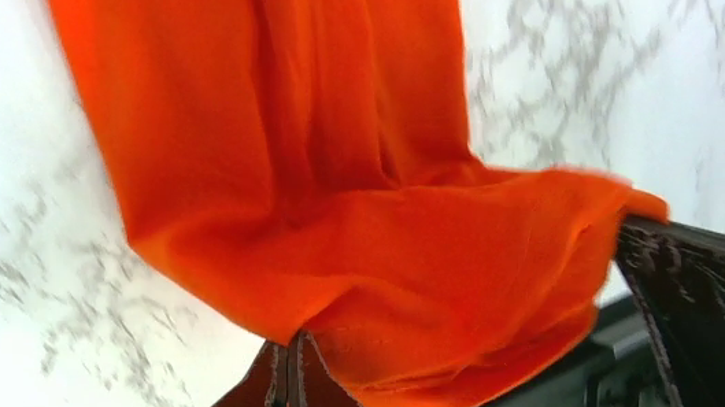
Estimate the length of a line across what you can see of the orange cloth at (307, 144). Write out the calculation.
Actual span: about 17.4 cm
Edge pixels: (158, 269), (460, 18)
Apparent span = sqrt((460 - 158)^2 + (269 - 18)^2) = 393 px
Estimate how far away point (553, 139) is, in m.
0.30
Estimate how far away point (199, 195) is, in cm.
20.9
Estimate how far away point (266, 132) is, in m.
0.22
